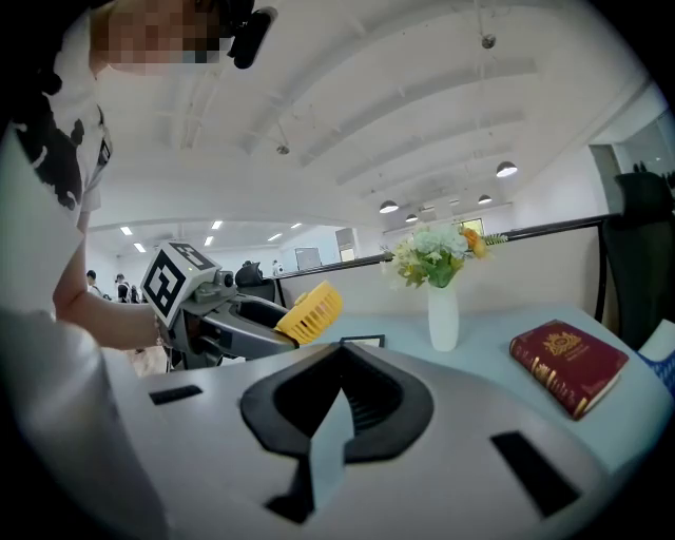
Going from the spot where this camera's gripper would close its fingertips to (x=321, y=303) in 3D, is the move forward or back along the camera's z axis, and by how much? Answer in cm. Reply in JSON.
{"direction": "forward", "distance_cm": 4.1}

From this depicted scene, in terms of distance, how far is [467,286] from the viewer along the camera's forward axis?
49.2cm

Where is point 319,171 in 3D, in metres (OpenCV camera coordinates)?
(-0.618, -2.569, 3.933)

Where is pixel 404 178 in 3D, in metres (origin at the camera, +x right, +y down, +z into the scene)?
(1.949, -2.709, 4.404)

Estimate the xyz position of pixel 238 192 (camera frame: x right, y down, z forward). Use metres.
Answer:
(-1.970, -1.405, 2.578)

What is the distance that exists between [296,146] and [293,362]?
3928 mm

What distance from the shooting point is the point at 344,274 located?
2.683 ft

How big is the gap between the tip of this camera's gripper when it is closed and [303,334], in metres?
0.052

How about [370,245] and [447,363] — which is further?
[370,245]

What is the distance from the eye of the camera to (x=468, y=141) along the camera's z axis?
2722 millimetres

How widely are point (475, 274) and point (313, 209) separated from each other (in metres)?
3.914

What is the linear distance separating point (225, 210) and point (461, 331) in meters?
3.396

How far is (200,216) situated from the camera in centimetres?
209.9

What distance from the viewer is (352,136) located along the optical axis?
291.5cm

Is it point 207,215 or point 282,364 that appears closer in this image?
point 282,364

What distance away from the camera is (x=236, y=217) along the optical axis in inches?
103.46

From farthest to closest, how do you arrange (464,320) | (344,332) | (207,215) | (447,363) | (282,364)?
(207,215) > (344,332) > (464,320) > (447,363) > (282,364)

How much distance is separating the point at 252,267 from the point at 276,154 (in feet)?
9.995

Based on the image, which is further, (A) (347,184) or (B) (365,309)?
(A) (347,184)

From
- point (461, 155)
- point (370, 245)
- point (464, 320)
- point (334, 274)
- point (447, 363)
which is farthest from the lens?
point (370, 245)

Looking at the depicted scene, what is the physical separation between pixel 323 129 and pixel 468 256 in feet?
11.852

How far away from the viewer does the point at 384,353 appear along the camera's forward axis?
84mm

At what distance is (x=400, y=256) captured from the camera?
12.29 inches

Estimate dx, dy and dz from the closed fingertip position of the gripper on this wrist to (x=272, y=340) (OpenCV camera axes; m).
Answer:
(-0.056, 0.015, 0.024)

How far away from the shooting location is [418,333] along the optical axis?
461mm

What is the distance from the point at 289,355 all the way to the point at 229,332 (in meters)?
0.090

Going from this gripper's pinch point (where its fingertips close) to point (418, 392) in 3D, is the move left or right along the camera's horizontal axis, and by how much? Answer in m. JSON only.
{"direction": "right", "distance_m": 0.037}
